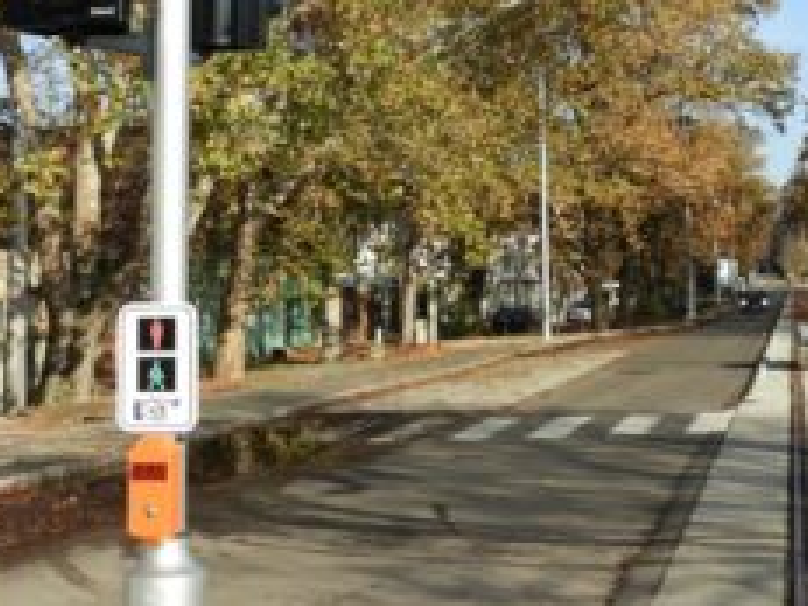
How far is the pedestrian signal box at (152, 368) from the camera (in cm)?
484.8
